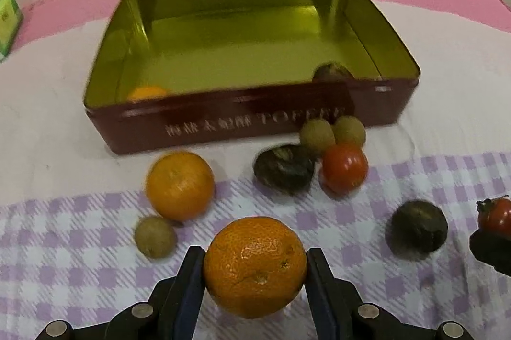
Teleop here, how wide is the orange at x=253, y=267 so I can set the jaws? 3.7 cm
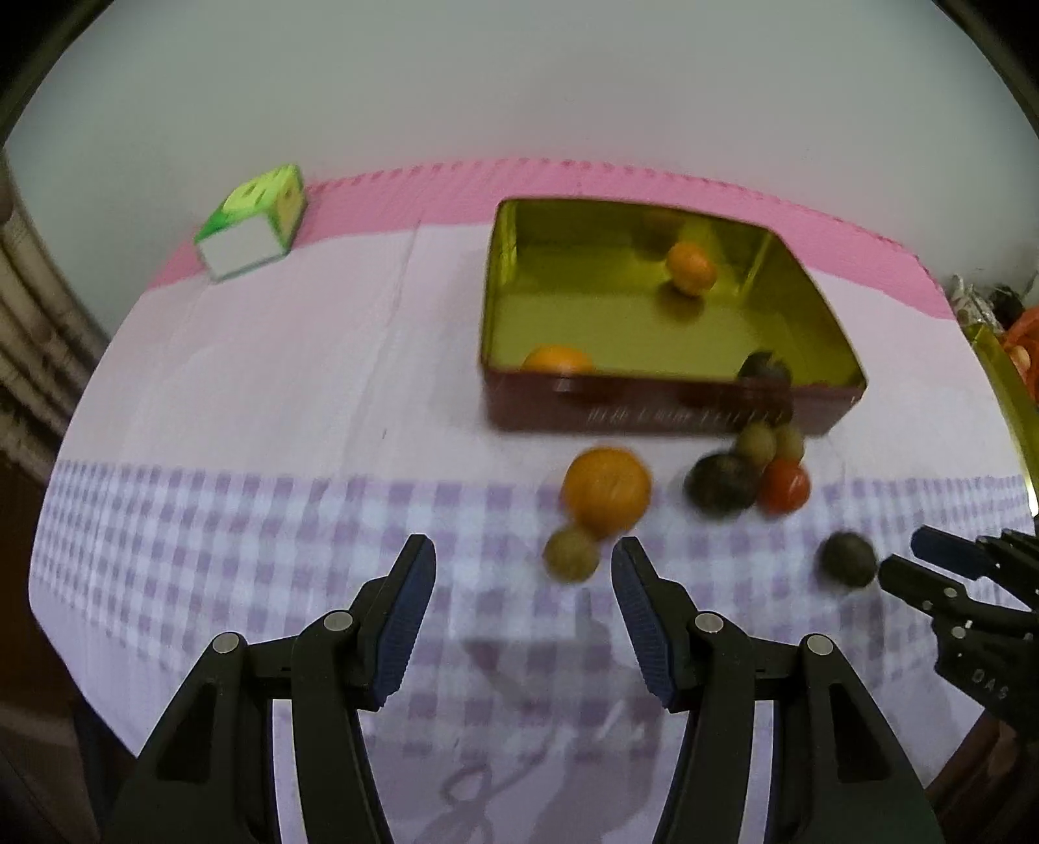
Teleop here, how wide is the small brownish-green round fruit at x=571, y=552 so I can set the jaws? 2.4 cm
